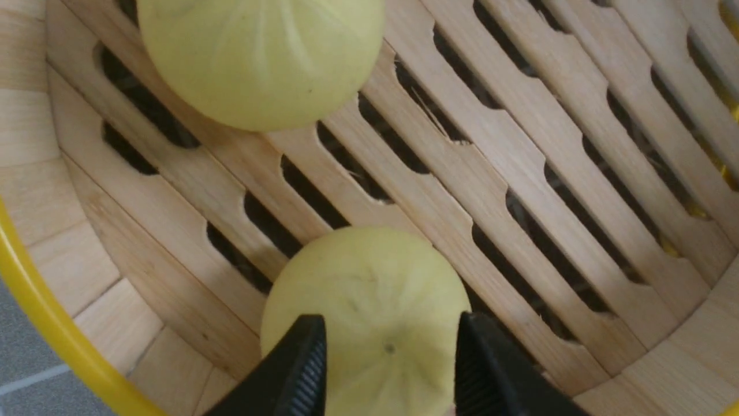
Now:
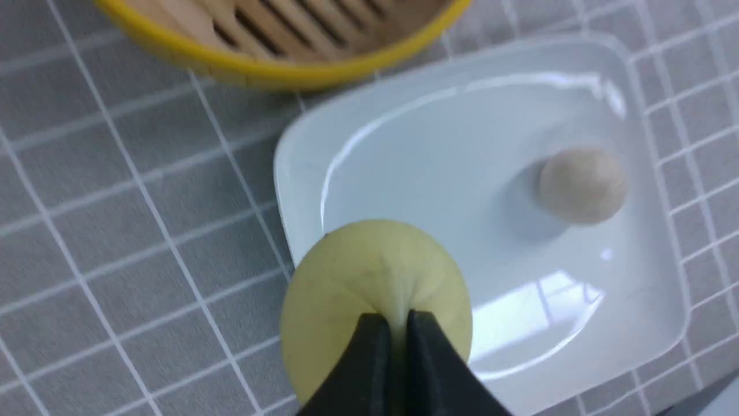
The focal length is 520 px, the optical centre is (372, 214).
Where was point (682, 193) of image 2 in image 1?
out of view
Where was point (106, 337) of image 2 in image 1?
out of view
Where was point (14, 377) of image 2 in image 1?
out of view
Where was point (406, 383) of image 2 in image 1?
on the gripper
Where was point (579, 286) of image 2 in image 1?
out of view
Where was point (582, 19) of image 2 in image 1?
out of view
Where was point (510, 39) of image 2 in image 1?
out of view
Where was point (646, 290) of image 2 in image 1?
out of view
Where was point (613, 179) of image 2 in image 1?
out of view
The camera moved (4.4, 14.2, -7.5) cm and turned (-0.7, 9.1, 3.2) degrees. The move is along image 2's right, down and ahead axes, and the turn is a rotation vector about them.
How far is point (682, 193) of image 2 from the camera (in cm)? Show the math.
Same point in image 1: out of view, so can't triangulate
Depth ≈ 36.2 cm
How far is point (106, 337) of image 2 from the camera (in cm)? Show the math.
Same point in image 1: out of view, so can't triangulate
Depth ≈ 26.6 cm
